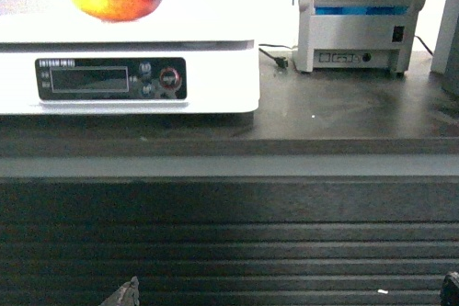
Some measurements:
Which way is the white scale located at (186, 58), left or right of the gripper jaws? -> left
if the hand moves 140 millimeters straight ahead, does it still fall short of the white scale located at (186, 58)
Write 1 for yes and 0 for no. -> 1
